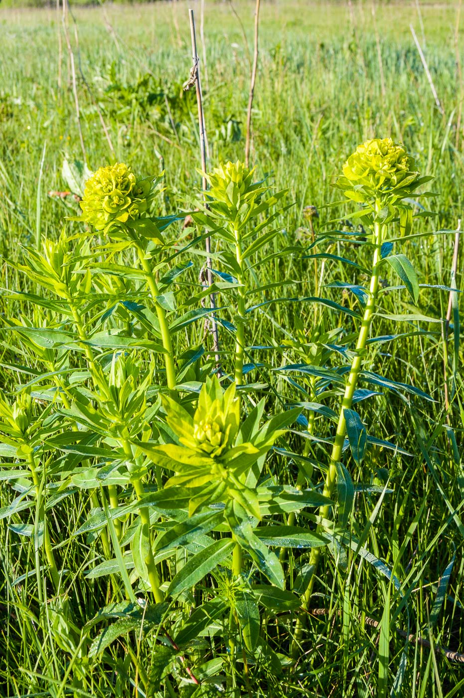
**please estimate depth for the thick green stem at pixel column 343, row 422
Roughly is fine.**
103 centimeters.

**How long does the euphorbia plant at pixel column 376, row 215 measure from end to end? Roughly is fine.**
I'd guess 60 centimeters.

**The length of the thick green stem at pixel column 343, row 422 is what? Roughly is fine.**
Best guess, 53 centimeters.

**Please compute the straight-line distance between the flowering top of plant at pixel column 215, row 447 and the thick green stem at pixel column 343, row 422. Roughly is fine.**
Close to 27 centimeters.

**For this photo, is the thin wooden stake at pixel column 202, row 157 or the flowering top of plant at pixel column 215, row 447 closer to the camera?**
The closer one is the flowering top of plant.

**Find the real distance, not the image one, between the euphorbia plant at pixel column 376, row 215 and the thin wooden stake at pixel column 202, row 157. Roughly is fine.**
Somewhere around 37 centimeters.

